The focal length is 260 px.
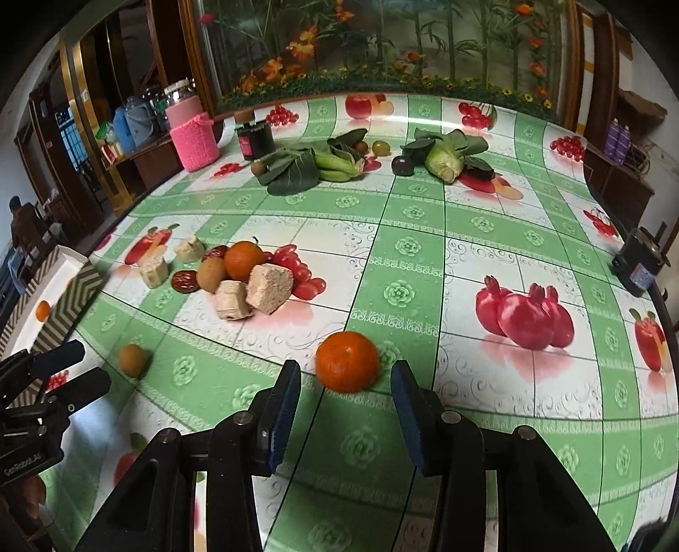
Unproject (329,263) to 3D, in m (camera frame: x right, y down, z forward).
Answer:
(-0.009, -0.030, 0.197)

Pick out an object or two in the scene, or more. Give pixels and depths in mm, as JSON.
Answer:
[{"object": "mandarin", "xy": [347, 361], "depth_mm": 122}]

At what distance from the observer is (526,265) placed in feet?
0.594

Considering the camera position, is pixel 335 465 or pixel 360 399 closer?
pixel 335 465

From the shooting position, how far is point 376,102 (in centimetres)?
36.6

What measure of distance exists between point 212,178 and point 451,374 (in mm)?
423

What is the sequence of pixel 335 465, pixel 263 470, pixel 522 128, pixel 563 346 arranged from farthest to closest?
pixel 522 128, pixel 563 346, pixel 335 465, pixel 263 470

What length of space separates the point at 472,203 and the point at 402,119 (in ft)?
0.838

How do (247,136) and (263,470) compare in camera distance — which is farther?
(247,136)

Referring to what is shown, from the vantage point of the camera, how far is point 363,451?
0.116 m

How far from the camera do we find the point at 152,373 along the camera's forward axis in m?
0.150

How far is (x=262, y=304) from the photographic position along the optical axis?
0.535ft

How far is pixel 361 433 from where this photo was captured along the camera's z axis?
4.81 inches

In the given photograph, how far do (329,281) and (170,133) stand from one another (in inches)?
17.57

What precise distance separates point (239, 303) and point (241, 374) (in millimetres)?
45

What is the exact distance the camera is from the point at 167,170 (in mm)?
1122

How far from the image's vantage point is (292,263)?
0.201m

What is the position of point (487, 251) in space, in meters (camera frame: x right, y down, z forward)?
(0.122, -0.043, 0.193)
